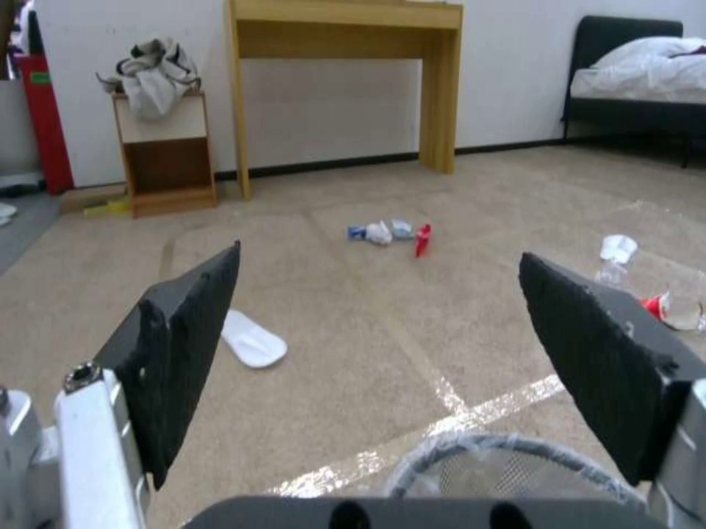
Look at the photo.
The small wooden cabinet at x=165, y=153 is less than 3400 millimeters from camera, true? yep
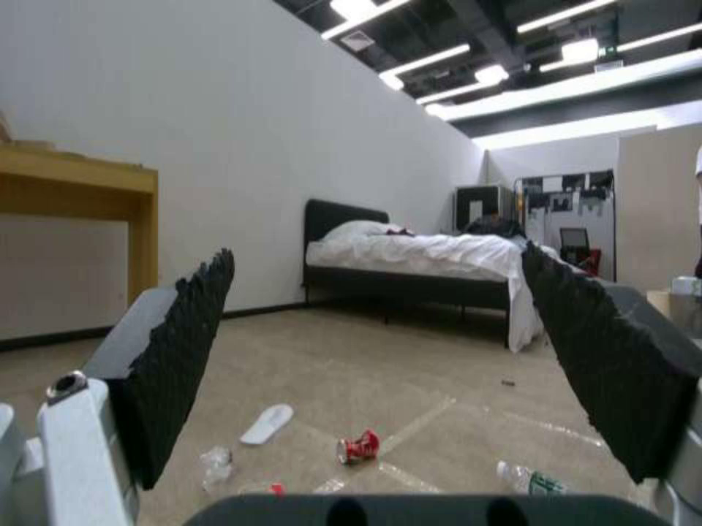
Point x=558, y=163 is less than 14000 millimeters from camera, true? yep
